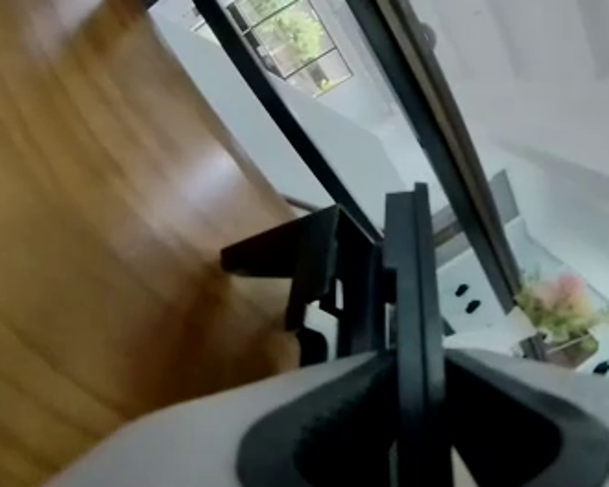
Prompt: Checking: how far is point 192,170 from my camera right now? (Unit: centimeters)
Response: roughly 23.7 centimeters

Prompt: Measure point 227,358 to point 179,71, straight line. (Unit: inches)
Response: roughly 11.8 inches

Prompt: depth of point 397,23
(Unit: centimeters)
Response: roughly 31.3 centimeters

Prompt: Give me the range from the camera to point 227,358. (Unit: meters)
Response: roughly 0.167 meters

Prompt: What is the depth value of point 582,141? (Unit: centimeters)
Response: roughly 149.7 centimeters

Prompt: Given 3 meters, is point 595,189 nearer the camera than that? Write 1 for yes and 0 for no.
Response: 1

